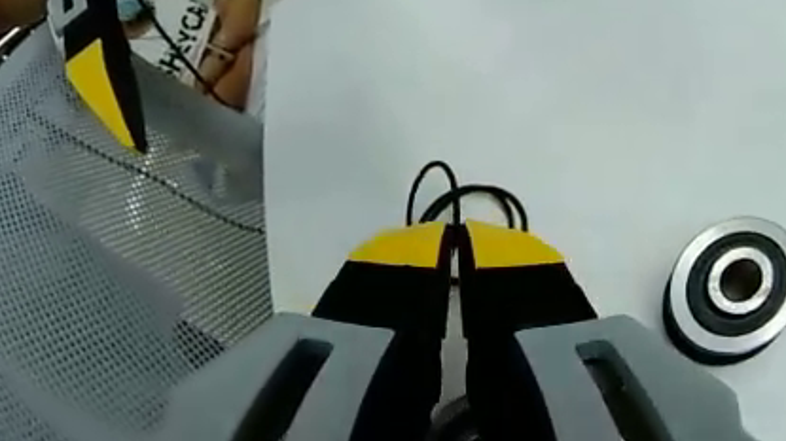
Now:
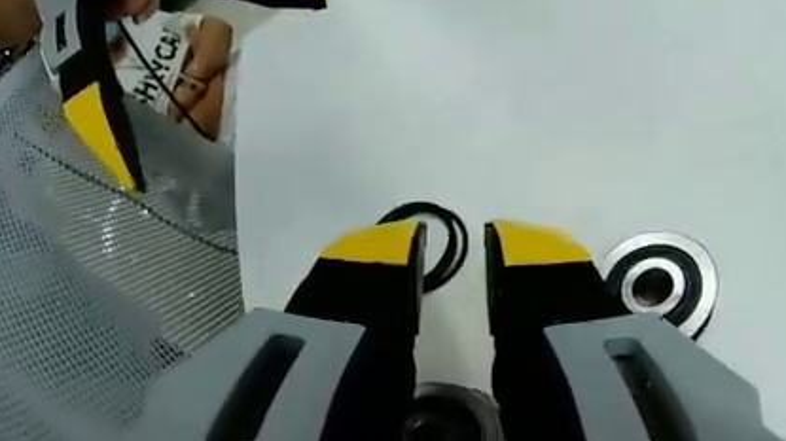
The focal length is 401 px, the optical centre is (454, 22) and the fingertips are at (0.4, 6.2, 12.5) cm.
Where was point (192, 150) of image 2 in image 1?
[217, 122]
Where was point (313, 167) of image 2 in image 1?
[346, 140]
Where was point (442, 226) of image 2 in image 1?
[494, 206]
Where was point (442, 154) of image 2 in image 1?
[479, 125]
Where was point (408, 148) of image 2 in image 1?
[445, 118]
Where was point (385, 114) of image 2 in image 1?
[424, 83]
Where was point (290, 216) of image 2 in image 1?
[322, 193]
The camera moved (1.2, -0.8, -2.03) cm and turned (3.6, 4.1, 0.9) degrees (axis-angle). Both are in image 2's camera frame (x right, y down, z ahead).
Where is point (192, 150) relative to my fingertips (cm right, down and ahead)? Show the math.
In image 1: (217, 122)
Lens distortion: too large to triangulate
Depth by eye: about 26.2 cm
Right of the camera: about -21.3 cm
Down from the camera: about 10.4 cm
From the fingertips = (right, down, depth) - fingertips = (-21.3, 10.4, 26.2) - (0.4, 6.2, 12.5) = (-21.7, 4.2, 13.7) cm
Between the fingers? no
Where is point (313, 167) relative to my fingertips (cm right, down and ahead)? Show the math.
In image 1: (346, 140)
Lens distortion: too large to triangulate
Depth by eye: about 22.8 cm
Right of the camera: about -8.8 cm
Down from the camera: about 9.1 cm
From the fingertips = (right, down, depth) - fingertips = (-8.8, 9.1, 22.8) - (0.4, 6.2, 12.5) = (-9.2, 2.9, 10.3) cm
Between the fingers? no
